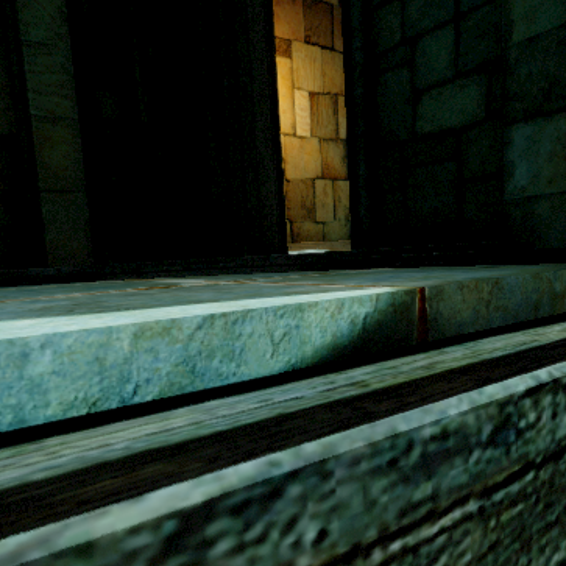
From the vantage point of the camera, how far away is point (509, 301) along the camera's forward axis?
5.86 feet

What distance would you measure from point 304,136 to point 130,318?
26.4ft

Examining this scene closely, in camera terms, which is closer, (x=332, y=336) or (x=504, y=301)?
(x=332, y=336)

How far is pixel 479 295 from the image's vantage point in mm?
1690

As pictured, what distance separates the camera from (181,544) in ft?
2.09

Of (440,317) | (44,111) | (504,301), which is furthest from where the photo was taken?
(44,111)

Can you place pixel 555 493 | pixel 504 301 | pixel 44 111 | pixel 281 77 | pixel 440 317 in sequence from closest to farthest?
pixel 555 493 → pixel 440 317 → pixel 504 301 → pixel 44 111 → pixel 281 77

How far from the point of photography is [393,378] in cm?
113

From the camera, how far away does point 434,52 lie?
3228mm

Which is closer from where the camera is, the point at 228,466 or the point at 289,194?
the point at 228,466

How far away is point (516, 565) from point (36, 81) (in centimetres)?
624

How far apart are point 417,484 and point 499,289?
108 cm

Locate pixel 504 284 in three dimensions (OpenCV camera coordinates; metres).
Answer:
(0.80, 0.01, 1.77)

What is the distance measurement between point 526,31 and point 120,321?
8.68ft

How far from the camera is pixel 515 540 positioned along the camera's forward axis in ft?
3.46

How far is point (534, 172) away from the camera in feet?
8.71

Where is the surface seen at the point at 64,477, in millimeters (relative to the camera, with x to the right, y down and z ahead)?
(-309, 279, 702)

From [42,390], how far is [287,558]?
0.57 meters

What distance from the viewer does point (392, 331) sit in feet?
4.82

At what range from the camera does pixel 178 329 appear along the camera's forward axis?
111 cm

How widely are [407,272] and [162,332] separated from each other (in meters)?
1.78

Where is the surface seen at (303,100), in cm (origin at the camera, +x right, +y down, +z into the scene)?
(37, -305, 871)
